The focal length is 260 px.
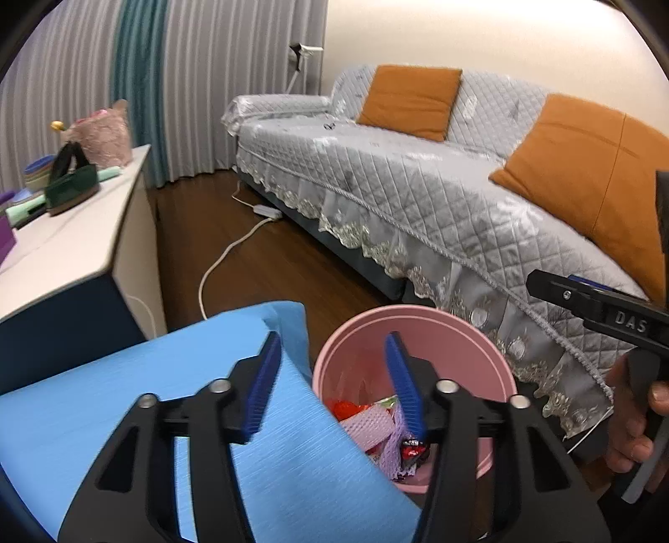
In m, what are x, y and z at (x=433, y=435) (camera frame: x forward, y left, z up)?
(0.061, -0.029, -0.048)

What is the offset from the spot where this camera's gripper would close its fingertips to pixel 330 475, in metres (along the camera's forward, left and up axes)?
(0.016, 0.003, -0.115)

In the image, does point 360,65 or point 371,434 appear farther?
point 360,65

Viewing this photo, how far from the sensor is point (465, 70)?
2.663ft

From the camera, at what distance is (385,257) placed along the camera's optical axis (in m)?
0.62

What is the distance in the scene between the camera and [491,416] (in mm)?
62

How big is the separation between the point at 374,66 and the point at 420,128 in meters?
0.66

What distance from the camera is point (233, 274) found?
0.81 m

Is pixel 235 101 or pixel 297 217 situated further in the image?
pixel 235 101

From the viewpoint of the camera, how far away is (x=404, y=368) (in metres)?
0.09

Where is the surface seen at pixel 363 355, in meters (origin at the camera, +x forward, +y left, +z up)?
(0.357, -0.040, -0.119)

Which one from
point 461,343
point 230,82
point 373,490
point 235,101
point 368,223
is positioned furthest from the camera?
point 230,82

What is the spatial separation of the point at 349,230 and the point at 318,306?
0.755 ft

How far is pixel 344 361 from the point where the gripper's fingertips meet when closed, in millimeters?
212

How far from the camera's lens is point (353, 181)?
2.096 feet

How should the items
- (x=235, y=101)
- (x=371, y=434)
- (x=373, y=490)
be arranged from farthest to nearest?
1. (x=235, y=101)
2. (x=371, y=434)
3. (x=373, y=490)

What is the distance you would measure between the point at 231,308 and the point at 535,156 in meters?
0.84

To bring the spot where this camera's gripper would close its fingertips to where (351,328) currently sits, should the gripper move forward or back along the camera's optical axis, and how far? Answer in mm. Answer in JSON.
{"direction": "forward", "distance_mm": 189}

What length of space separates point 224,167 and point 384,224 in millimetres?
1778

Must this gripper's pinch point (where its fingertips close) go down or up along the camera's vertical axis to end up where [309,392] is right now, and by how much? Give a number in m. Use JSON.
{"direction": "down", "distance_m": 0.069}

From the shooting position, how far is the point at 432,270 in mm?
522

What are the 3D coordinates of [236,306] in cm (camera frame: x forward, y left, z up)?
(69.5, 28.3, -9.8)

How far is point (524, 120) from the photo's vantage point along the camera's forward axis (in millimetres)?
687

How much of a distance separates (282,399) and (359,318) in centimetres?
15.6

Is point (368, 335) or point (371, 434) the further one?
point (368, 335)

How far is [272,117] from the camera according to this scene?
133.6 centimetres

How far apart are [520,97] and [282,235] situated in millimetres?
1193
